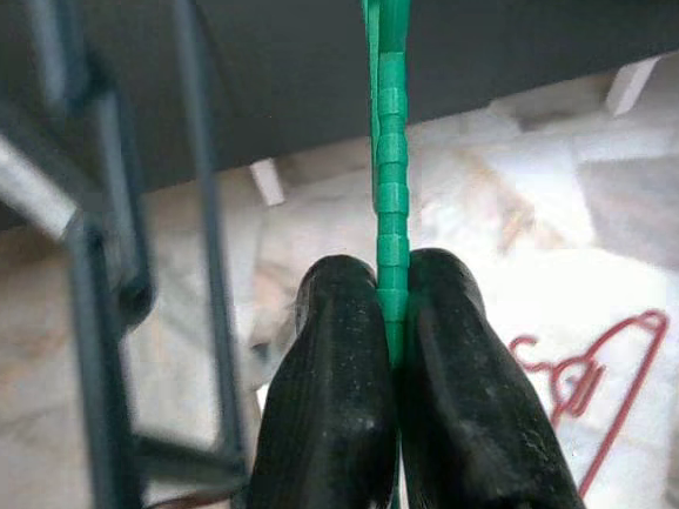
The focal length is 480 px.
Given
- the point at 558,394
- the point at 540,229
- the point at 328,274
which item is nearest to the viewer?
the point at 328,274

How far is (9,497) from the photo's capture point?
0.798 meters

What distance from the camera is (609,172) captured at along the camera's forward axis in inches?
34.37

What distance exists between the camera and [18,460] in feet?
2.667

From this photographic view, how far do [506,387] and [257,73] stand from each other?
56.5cm

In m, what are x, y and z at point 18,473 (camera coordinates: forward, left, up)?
(0.807, 0.536, -0.365)

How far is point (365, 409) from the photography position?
5.7 cm

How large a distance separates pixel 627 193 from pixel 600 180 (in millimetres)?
51

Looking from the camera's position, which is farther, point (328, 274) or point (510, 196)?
point (510, 196)

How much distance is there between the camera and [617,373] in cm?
70.6

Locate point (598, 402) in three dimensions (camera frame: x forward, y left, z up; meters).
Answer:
(0.689, -0.383, -0.219)

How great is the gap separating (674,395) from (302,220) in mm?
665

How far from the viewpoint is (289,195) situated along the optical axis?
94.3cm

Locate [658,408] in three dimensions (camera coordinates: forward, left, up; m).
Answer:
(0.675, -0.464, -0.224)

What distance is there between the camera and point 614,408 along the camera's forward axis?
26.88 inches

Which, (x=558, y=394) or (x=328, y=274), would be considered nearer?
(x=328, y=274)

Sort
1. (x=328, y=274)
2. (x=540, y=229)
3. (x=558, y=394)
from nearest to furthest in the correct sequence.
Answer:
(x=328, y=274)
(x=558, y=394)
(x=540, y=229)

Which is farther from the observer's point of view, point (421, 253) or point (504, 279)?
point (504, 279)

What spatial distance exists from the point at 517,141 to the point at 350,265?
0.946 m

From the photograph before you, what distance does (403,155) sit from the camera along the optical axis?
86 millimetres

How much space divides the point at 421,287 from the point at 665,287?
0.867 meters

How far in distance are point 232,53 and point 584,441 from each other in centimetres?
69.5

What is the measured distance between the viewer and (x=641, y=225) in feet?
2.694
